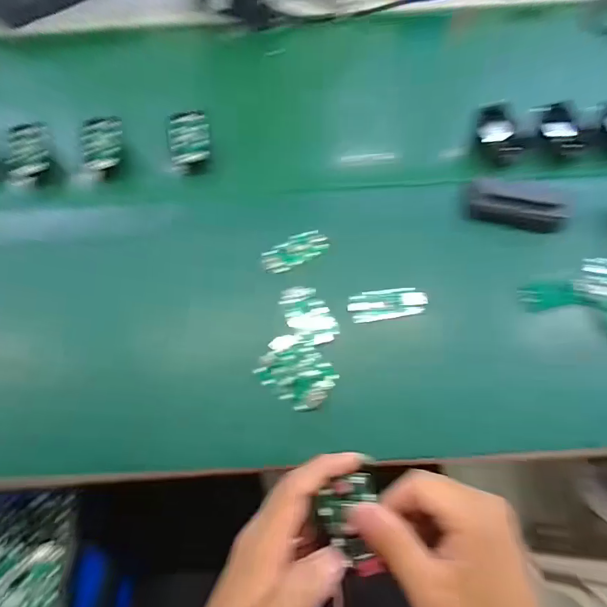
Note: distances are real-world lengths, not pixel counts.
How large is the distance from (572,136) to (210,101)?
1.816 ft

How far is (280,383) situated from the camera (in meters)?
0.358

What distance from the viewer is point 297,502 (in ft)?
0.733

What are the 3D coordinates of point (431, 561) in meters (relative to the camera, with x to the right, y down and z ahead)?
(0.071, 0.142, 0.218)

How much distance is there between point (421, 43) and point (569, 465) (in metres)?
0.881

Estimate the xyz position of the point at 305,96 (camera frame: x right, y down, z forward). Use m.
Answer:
(0.003, -0.370, 0.709)

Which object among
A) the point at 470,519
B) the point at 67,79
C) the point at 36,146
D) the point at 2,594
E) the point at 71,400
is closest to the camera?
the point at 470,519

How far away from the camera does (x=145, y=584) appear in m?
0.462

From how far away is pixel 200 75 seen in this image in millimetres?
670

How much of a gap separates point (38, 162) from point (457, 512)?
0.576 metres

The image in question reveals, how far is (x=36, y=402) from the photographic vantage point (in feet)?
2.346

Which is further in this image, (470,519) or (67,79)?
(67,79)

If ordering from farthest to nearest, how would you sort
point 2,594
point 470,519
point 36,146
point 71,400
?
1. point 71,400
2. point 36,146
3. point 2,594
4. point 470,519

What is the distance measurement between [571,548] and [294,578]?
0.920 metres

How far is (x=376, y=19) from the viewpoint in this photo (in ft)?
2.169

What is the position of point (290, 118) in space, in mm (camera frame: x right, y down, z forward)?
(-24, -337, 721)

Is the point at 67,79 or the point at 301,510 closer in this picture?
the point at 301,510

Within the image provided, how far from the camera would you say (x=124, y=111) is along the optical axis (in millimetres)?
712

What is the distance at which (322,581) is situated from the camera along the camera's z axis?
0.689ft

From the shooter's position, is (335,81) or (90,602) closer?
(90,602)

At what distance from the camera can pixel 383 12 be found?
663 mm

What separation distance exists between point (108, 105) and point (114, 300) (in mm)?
372

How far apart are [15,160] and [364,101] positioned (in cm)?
55.6
